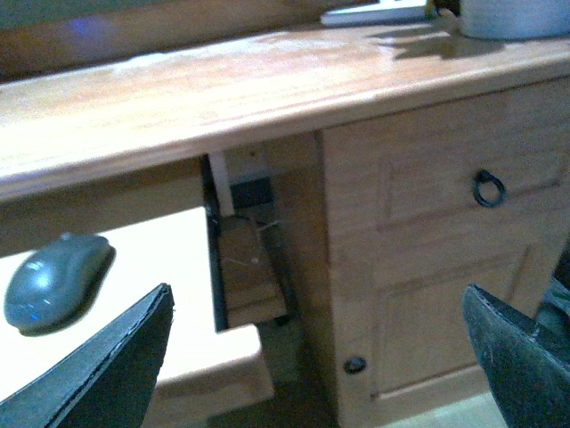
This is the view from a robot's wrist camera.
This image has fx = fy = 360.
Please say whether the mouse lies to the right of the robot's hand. nope
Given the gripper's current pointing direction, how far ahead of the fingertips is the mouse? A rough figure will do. 4in
